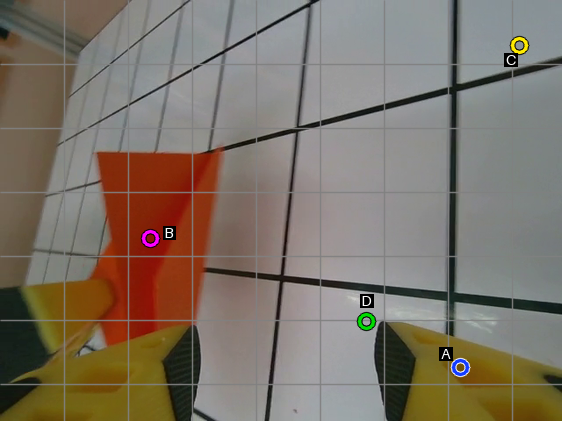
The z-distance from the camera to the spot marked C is fifteen centimetres.
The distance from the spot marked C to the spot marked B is twenty centimetres.
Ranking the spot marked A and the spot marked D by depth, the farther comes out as the spot marked D.
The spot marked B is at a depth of eighteen centimetres.
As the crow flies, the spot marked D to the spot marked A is eleven centimetres.
